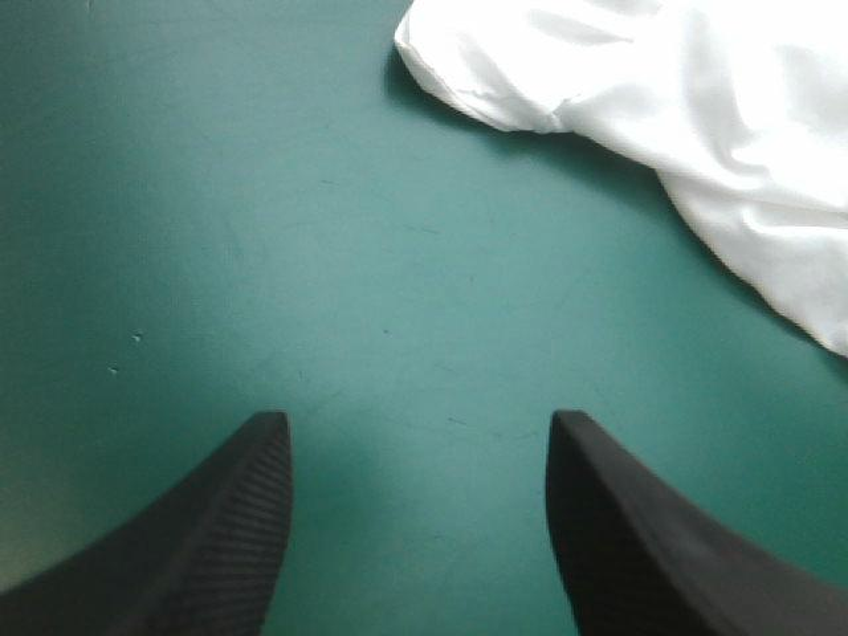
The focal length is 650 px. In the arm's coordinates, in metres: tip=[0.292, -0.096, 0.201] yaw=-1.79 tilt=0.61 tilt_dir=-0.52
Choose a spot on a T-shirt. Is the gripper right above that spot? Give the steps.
T-shirt: pixel (689, 118)
Where the gripper would land: (359, 444)
Gap right in the image ≈ 0.132 m
Gap up in the image ≈ 0.124 m
Image right, in the arm's axes = (cos(yaw), sin(yaw)) = (cos(-1.79), sin(-1.79)) = (-0.217, -0.976)
Image up, in the arm's axes = (-sin(yaw), cos(yaw)) = (0.976, -0.217)
Move = gap right × image right + gap up × image up = 0.132 × (-0.217, -0.976) + 0.124 × (0.976, -0.217) = (0.092, -0.156) m
New position = tip + move = (0.292, -0.096) + (0.092, -0.156) = (0.384, -0.252) m
Distance to move = √(0.092² + (-0.156)²) = 0.181 m
Lined up (within 0.02 m)? 0.181 ≥ 0.02, so no
